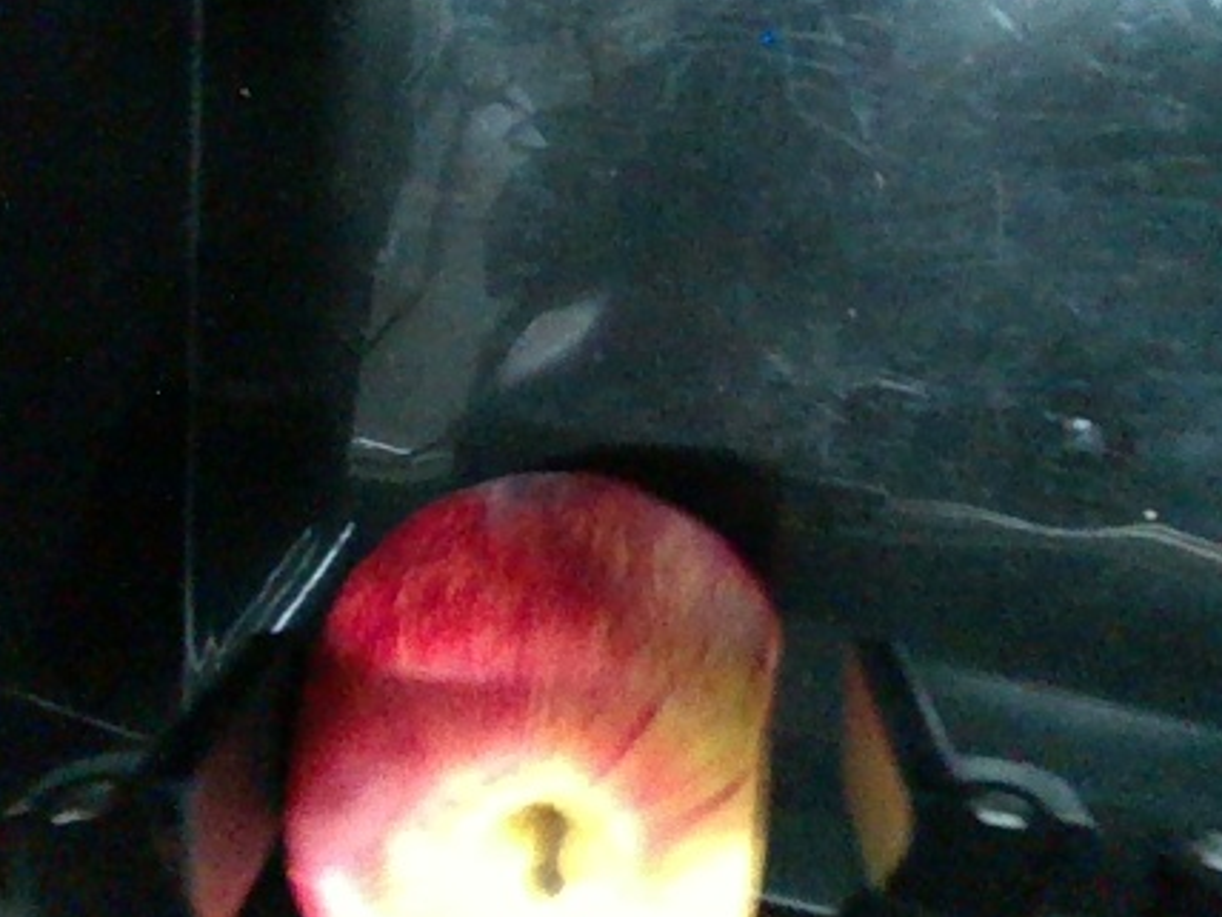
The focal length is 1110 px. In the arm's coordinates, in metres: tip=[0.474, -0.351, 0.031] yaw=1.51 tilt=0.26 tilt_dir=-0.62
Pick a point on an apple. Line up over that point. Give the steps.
Apple: at (535, 727)
Going straight down, the gripper lands at: (573, 713)
Error right in the picture: about 0.001 m
Error up in the picture: about 0.019 m
Picture right, in the arm's axes = (cos(yaw), sin(yaw)) = (cos(1.51), sin(1.51)) = (0.061, 0.998)
Picture up, in the arm's axes = (-sin(yaw), cos(yaw)) = (-0.998, 0.061)
Move = error right * picture right + error up * picture up = 0.001 * (0.061, 0.998) + 0.019 * (-0.998, 0.061) = (-0.019, 0.002) m
Target = tip + move = (0.474, -0.351) + (-0.019, 0.002) = (0.455, -0.349) m
Length of the move = sqrt((-0.019)^2 + 0.002^2) = 0.019 m
Already lined up (within 0.02 m)? 0.019 < 0.02, so yes
